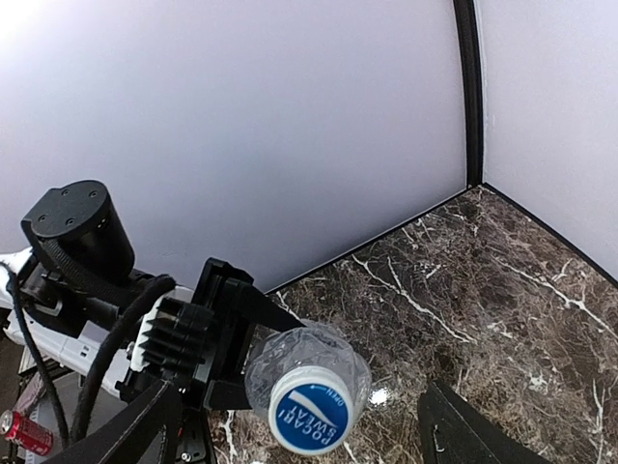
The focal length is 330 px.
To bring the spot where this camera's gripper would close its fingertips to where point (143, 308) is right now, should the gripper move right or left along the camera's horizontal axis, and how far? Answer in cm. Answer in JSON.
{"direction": "left", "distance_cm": 6.4}

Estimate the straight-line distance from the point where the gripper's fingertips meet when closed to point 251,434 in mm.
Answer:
417

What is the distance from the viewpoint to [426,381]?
0.413 m

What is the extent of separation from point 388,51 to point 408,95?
0.311 ft

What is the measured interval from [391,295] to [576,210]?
0.391 meters

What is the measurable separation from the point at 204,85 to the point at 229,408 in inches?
16.29

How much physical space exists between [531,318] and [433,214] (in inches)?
11.91

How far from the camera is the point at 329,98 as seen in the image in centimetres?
50.7

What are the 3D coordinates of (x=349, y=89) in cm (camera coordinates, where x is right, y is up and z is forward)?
(8.1, 23.7, 50.9)

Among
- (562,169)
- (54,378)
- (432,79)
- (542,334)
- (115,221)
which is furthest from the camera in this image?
(54,378)

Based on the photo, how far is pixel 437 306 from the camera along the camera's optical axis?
1.629ft

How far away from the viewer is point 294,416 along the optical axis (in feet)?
0.331

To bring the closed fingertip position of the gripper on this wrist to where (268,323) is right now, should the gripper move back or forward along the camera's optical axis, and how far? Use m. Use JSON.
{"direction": "forward", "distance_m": 0.104}

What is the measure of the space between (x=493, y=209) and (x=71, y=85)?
0.778m

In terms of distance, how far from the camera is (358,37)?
1.520 ft

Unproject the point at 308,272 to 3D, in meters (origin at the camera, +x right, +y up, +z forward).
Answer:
(0.018, -0.082, 0.688)

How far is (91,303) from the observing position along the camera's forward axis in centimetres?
21.3

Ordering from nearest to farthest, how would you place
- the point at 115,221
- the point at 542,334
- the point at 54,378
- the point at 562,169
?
the point at 115,221 < the point at 542,334 < the point at 562,169 < the point at 54,378

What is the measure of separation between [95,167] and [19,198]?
0.491 feet

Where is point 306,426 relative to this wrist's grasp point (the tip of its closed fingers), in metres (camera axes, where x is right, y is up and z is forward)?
(0.002, -0.014, 0.006)

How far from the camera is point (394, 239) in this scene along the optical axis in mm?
636

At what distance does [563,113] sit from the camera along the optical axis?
405 millimetres

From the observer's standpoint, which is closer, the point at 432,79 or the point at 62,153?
the point at 62,153

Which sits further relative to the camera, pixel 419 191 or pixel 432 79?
pixel 419 191

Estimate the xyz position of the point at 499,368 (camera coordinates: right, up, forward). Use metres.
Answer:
(0.284, -0.193, 0.384)

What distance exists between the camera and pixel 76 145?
0.399m

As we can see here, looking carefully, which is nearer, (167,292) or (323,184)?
(167,292)
